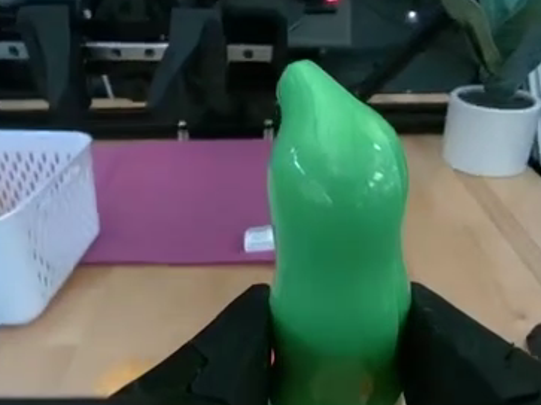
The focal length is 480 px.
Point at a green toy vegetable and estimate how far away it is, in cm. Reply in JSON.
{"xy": [339, 166], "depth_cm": 8.2}
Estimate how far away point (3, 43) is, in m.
0.289
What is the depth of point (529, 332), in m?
0.297
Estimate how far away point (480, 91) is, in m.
0.527
